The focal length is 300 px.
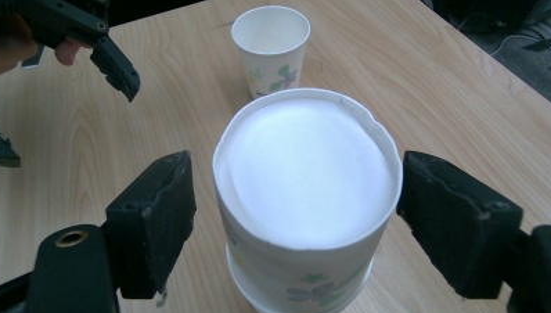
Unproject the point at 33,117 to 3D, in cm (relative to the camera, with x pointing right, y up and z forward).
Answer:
(-27.7, 4.5, 33.9)

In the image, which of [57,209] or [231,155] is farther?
[57,209]

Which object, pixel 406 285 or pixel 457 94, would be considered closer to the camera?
pixel 406 285

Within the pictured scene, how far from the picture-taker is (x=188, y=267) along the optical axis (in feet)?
0.798

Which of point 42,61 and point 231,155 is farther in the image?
point 42,61

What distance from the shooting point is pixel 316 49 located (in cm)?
37.9

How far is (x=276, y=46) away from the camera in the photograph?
324mm

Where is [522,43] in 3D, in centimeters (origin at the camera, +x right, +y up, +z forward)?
(104.8, 47.9, 127.5)

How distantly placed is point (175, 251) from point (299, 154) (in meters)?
0.046

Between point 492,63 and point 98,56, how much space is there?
0.405m

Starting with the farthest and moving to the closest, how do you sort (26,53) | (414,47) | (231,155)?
(414,47) → (26,53) → (231,155)

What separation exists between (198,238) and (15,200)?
18.8cm

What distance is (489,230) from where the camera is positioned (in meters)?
0.066

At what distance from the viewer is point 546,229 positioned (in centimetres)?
6.4

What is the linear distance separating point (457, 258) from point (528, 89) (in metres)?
0.357

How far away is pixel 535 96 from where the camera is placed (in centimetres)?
32.2

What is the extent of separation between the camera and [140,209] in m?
0.065

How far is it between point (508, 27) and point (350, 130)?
1.605 meters

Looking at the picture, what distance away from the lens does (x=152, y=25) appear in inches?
16.57

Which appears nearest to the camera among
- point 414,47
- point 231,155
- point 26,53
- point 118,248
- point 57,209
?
point 118,248

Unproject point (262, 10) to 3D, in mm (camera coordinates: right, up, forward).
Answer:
(-13, 144, 293)

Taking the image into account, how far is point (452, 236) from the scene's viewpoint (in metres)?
0.075

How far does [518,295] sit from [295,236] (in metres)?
0.051
